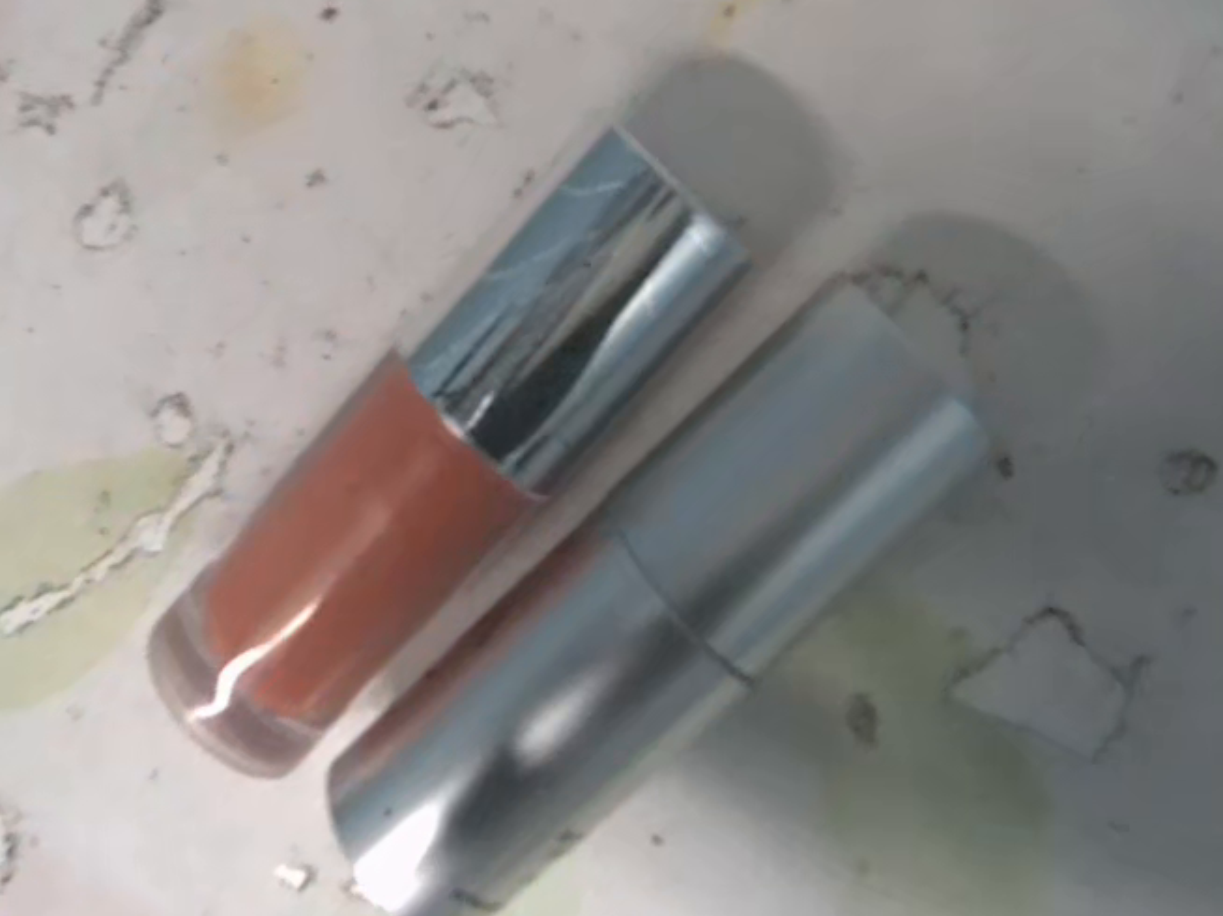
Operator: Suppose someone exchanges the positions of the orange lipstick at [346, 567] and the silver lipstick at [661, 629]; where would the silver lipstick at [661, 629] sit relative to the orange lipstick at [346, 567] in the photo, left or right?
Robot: Left.
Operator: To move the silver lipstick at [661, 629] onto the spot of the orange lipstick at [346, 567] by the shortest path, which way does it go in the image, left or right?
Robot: Left.
